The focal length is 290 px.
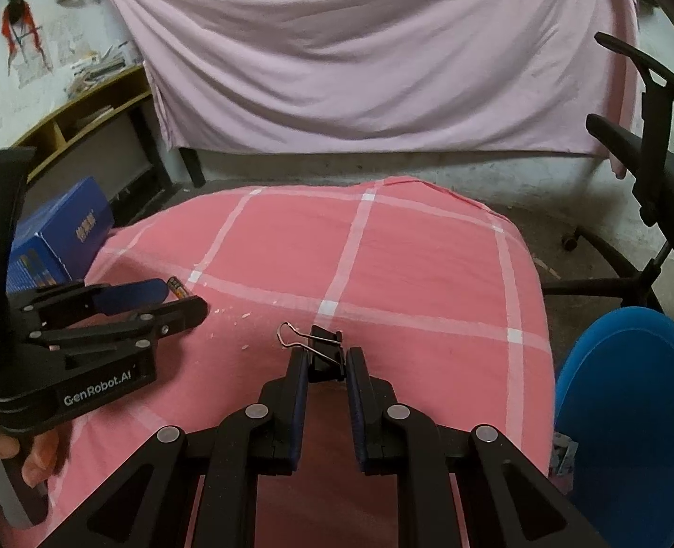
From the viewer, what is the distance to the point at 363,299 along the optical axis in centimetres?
16.0

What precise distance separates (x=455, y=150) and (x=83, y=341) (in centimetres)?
98.9

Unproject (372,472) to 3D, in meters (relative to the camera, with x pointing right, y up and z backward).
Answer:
(0.010, -0.053, -0.064)

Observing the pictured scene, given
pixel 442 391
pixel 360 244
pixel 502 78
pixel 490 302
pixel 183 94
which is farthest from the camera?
pixel 183 94

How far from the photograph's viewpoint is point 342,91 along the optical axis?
767 millimetres

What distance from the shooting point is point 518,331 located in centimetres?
13.3

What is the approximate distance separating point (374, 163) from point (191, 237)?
35.63 inches

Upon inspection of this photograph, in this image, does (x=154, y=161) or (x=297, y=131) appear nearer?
(x=297, y=131)

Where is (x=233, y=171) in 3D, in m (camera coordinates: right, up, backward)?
(-0.471, 0.475, -1.213)

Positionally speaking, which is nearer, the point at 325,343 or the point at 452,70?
the point at 325,343

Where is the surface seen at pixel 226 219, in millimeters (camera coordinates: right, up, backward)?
(-93, 47, -229)

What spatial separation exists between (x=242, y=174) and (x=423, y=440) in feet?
4.381

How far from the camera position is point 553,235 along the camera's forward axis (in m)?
0.813

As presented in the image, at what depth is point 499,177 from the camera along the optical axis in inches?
33.91

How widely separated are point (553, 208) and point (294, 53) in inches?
41.16

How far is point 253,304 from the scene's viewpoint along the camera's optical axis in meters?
0.167

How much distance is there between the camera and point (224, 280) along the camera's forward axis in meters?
0.183

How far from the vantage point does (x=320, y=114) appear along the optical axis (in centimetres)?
83.6

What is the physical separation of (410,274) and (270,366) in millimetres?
95

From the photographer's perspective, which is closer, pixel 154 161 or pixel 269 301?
pixel 269 301

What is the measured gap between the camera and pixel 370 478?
91 millimetres

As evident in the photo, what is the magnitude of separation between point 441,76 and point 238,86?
0.654 meters

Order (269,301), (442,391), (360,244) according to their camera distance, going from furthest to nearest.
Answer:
(360,244) → (269,301) → (442,391)
